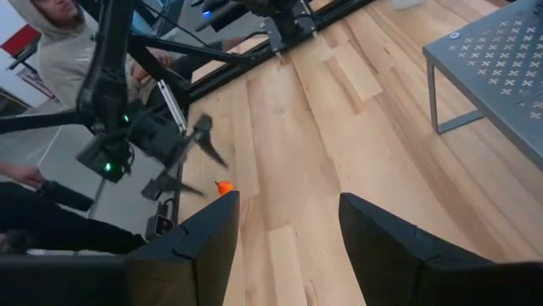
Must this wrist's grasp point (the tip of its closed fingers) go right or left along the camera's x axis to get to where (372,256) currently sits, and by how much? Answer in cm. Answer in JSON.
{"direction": "right", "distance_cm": 2.0}

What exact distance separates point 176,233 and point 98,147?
1.513 feet

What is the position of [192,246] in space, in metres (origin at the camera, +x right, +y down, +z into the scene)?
(-0.018, 0.021, 0.064)

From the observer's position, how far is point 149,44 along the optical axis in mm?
687

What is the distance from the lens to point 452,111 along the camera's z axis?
415mm

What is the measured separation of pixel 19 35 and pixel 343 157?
5817mm

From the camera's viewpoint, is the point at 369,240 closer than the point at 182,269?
No

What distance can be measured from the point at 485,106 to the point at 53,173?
4.01 meters

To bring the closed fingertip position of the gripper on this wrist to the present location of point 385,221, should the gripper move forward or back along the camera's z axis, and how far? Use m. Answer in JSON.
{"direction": "back", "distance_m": 0.030}

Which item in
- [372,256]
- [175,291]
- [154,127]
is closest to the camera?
[175,291]

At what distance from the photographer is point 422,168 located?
15.27 inches

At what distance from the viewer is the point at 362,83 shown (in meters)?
0.54

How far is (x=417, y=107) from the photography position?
1.472 feet

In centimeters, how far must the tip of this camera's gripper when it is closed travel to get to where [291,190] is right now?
36.8

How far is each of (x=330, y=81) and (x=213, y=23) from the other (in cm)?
63.6

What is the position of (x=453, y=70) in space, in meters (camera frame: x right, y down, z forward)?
(0.182, -0.083, 0.270)

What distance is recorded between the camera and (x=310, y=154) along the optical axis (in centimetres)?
49.9

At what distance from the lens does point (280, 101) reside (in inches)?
24.83

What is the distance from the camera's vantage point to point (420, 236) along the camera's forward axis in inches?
2.74

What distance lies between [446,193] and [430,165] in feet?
0.15

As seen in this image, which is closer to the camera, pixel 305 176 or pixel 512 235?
pixel 512 235

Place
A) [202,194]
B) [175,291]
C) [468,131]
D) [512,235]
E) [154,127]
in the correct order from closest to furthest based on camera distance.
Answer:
[175,291] < [512,235] < [468,131] < [154,127] < [202,194]

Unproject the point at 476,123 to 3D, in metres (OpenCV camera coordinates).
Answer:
(0.293, -0.044, 0.386)

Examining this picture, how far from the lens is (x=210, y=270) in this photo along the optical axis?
0.231 feet

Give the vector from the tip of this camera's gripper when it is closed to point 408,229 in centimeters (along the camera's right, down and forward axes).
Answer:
(2.7, 0.2, -3.6)

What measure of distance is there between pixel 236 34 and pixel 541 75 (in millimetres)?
883

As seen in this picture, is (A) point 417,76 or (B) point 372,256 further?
(A) point 417,76
